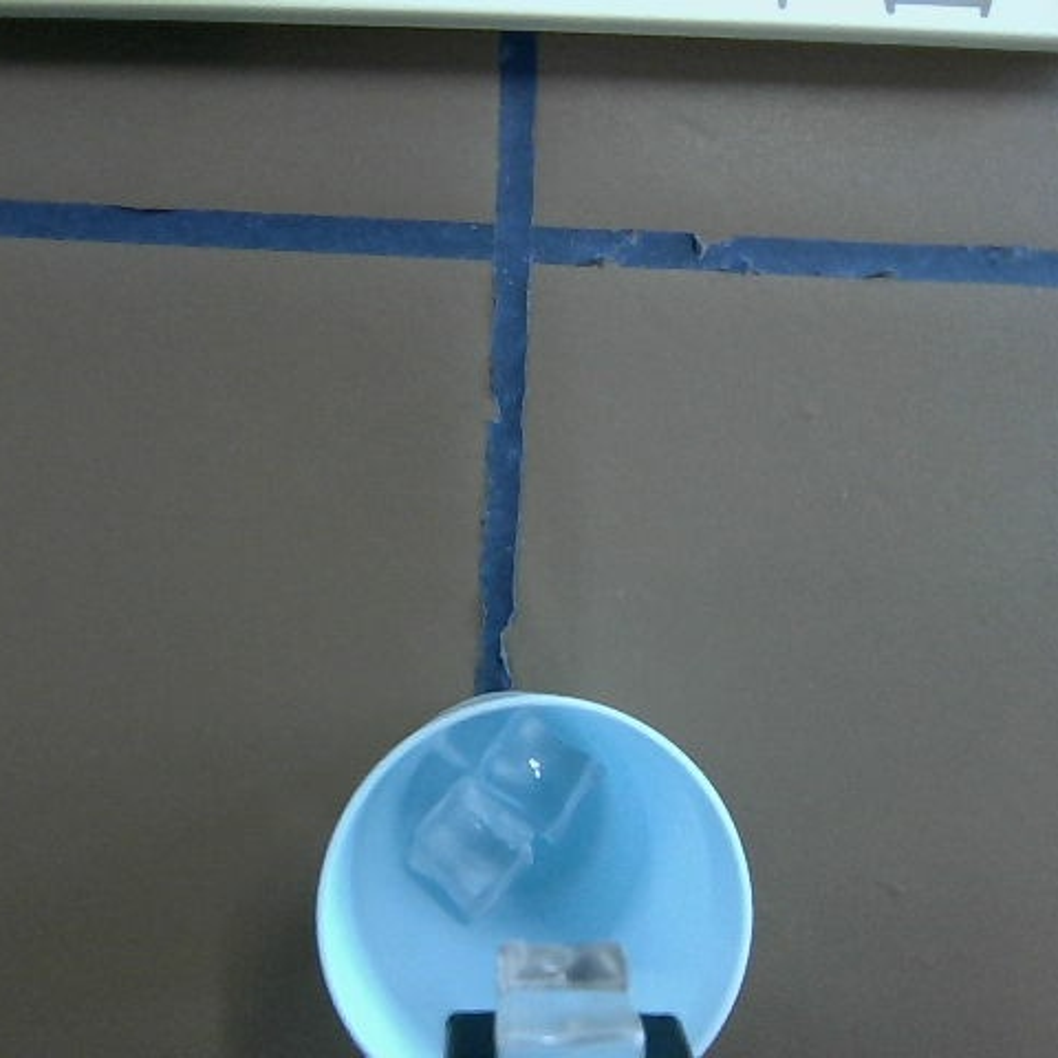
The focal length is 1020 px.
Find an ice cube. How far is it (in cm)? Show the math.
Location: (563, 979)
Opposite edges: (499, 1000), (631, 1000)
Size in the image = 631 - 499 = 132 px
Physical size ≈ 1.9 cm
Distance = focal length * physical size / size in the image = 1020 * 1.9 / 132 = 14.7 cm
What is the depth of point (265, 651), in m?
0.262
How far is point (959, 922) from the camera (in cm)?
26.3
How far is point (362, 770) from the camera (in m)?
0.261
